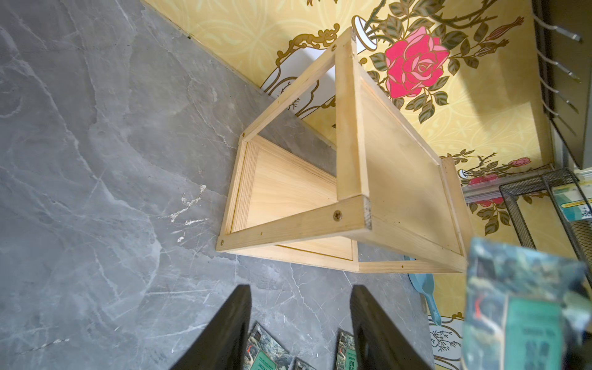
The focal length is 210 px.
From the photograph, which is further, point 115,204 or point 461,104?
point 461,104

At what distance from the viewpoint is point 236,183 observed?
0.307m

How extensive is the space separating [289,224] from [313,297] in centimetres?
25.7

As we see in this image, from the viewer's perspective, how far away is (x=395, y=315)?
52.4cm

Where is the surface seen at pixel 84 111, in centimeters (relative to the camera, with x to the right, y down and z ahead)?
(-23.5, -7.0, 22.8)

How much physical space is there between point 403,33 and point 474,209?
663mm

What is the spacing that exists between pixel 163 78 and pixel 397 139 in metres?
0.331

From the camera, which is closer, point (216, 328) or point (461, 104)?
point (216, 328)

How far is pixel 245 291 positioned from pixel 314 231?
0.228 feet

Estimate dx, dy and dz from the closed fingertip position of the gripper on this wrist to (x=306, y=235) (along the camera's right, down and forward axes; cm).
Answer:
(0.6, -1.1, 5.9)

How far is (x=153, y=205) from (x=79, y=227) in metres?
0.063

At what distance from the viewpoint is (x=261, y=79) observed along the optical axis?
0.430 meters

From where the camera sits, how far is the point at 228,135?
1.125 ft

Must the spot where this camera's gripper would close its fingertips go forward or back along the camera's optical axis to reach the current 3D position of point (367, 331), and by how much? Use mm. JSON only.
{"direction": "back", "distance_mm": 21}

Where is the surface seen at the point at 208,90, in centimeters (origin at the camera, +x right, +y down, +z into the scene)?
(-14.6, -13.8, 34.1)

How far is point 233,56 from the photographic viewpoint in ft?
1.286

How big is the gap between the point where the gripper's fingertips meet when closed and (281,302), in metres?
0.265

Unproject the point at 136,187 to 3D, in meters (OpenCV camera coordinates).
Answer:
(-0.188, 0.009, 0.241)

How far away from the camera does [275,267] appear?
335 millimetres

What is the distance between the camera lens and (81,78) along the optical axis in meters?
0.235

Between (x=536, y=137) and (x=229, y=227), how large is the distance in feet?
2.388

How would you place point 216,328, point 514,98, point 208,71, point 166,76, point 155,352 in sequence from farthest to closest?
point 514,98
point 208,71
point 166,76
point 155,352
point 216,328

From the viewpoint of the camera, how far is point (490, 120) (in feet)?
1.544

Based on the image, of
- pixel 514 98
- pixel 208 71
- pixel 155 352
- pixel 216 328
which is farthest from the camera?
pixel 514 98

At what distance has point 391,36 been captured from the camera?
344mm

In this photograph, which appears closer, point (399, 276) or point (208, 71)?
point (208, 71)

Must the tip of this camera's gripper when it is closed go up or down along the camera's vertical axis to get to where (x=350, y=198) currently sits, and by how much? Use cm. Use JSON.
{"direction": "up", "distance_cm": 3.9}
